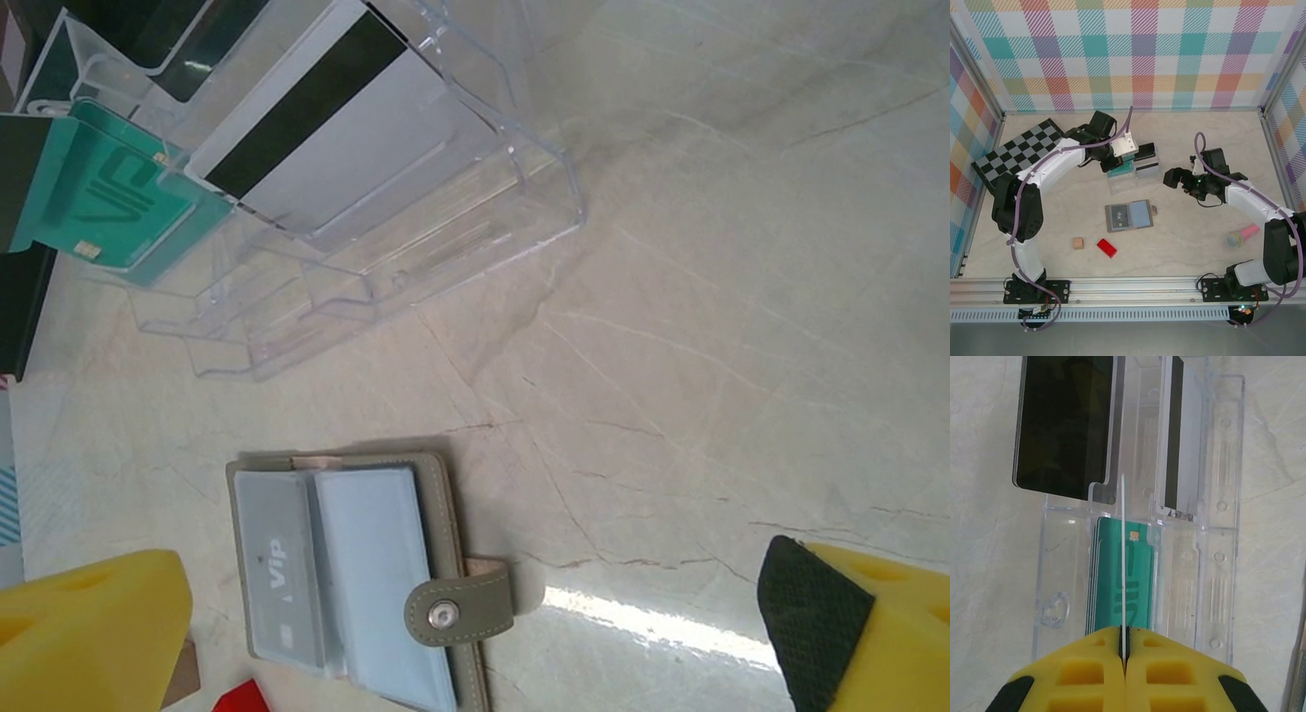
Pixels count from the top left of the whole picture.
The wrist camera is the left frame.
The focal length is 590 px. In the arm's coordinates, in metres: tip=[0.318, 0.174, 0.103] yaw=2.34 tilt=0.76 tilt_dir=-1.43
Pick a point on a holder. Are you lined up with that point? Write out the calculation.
Holder: pixel (371, 594)
Where the gripper would land if it went straight down: (677, 467)
Error right in the picture ~ -0.123 m
Error up in the picture ~ -0.067 m
Picture right, in the arm's axes = (cos(yaw), sin(yaw)) = (cos(2.34), sin(2.34)) = (-0.696, 0.718)
Picture up, in the arm's axes = (-sin(yaw), cos(yaw)) = (-0.718, -0.696)
Move = error right * picture right + error up * picture up = -0.123 * (-0.696, 0.718) + (-0.067) * (-0.718, -0.696) = (0.134, -0.042) m
New position = tip + move = (0.318, 0.174) + (0.134, -0.042) = (0.452, 0.132) m
Distance to move = sqrt(0.134**2 + (-0.042)**2) = 0.140 m
Lined up (within 0.02 m)? 0.140 >= 0.02, so no
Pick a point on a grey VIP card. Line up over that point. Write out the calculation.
Grey VIP card: pixel (275, 572)
Where the gripper would land if it went straight down: (677, 467)
Error right in the picture ~ -0.190 m
Error up in the picture ~ -0.074 m
Picture right, in the arm's axes = (cos(yaw), sin(yaw)) = (cos(2.34), sin(2.34)) = (-0.696, 0.718)
Picture up, in the arm's axes = (-sin(yaw), cos(yaw)) = (-0.718, -0.696)
Move = error right * picture right + error up * picture up = -0.190 * (-0.696, 0.718) + (-0.074) * (-0.718, -0.696) = (0.185, -0.085) m
New position = tip + move = (0.318, 0.174) + (0.185, -0.085) = (0.503, 0.089) m
Distance to move = sqrt(0.185**2 + (-0.085)**2) = 0.204 m
Lined up before moving (within 0.02 m)? 0.204 >= 0.02, so no
